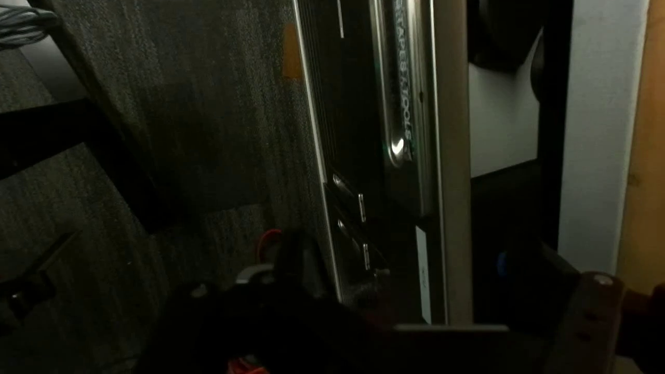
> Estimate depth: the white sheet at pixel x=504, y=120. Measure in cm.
It's 27.0 centimeters away.
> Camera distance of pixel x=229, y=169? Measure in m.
About 0.963 meters.
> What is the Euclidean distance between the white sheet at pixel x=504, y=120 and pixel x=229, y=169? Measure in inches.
About 31.2 inches apart.
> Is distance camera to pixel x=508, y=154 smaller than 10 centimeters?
No.
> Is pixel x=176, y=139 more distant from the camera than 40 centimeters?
Yes.
